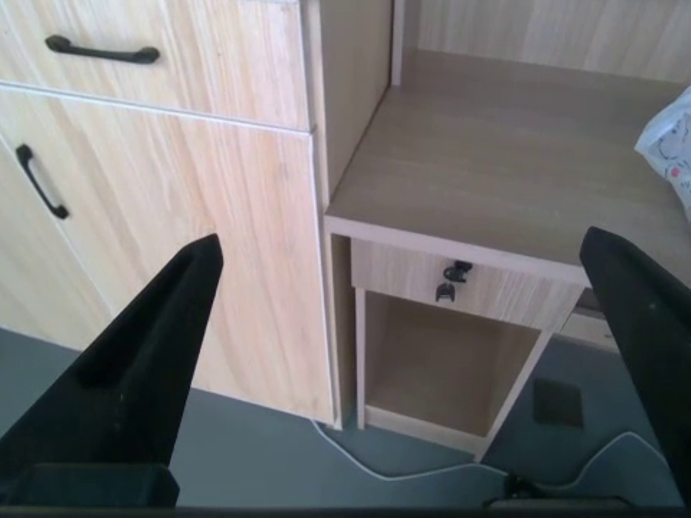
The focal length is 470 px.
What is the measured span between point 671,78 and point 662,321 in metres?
0.827

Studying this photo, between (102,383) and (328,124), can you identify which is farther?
(328,124)

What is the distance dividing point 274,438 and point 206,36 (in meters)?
0.872

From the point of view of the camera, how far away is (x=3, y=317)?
111.5 centimetres

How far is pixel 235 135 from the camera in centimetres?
50.5

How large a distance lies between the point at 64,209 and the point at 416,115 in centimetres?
52.4

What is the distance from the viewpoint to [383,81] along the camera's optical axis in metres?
0.705

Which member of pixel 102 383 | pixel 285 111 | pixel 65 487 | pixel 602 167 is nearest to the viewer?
pixel 65 487

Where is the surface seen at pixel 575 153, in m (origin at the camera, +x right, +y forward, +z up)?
(0.308, 0.627, 0.142)

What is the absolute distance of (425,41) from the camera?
797mm

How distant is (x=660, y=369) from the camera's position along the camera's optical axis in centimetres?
9.5

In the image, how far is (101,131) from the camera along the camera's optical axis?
1.822 feet

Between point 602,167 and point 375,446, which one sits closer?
point 602,167

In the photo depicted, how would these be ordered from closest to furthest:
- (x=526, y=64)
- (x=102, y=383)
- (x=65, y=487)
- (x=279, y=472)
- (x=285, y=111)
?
(x=65, y=487) < (x=102, y=383) < (x=285, y=111) < (x=526, y=64) < (x=279, y=472)

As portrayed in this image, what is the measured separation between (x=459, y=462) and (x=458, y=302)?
567mm

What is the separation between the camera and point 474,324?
3.554 feet

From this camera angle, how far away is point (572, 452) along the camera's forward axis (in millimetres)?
1015

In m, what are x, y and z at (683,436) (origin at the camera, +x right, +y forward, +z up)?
(0.064, 0.088, -0.034)

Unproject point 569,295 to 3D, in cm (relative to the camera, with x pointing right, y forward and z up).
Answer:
(26.3, 54.7, -4.4)

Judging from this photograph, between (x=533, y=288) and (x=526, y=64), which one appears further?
(x=526, y=64)

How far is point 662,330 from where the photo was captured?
94 millimetres

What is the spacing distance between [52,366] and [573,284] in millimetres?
1228

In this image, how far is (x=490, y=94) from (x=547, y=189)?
21.6cm
